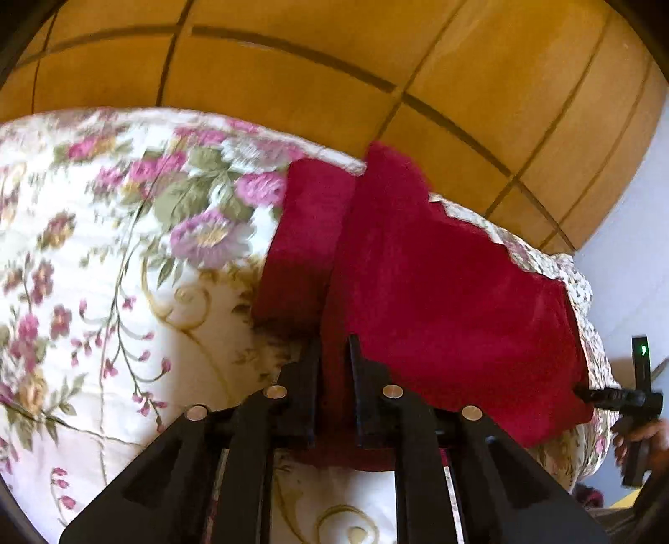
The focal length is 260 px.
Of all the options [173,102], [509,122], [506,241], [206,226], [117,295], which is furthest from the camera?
[506,241]

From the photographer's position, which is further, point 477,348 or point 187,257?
point 477,348

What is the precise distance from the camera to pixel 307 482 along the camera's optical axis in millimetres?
83

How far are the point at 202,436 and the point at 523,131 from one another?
0.699m

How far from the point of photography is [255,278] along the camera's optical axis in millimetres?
147

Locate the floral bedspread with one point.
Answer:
(104, 250)

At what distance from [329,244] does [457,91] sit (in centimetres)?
43.5

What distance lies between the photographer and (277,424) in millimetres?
64

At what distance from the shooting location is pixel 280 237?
0.168 metres

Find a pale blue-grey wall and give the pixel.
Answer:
(627, 234)

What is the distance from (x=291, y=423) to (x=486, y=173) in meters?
0.630

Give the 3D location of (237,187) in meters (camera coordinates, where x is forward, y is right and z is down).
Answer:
(0.189, -0.081, -0.075)

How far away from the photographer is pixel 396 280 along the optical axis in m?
0.159

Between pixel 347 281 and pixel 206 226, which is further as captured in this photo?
pixel 206 226

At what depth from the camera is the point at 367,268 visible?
140mm

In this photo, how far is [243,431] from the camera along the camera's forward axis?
0.056m

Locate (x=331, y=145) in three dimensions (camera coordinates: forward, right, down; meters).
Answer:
(0.410, -0.007, -0.236)

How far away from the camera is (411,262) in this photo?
0.559 feet

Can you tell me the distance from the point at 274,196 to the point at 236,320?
117 millimetres
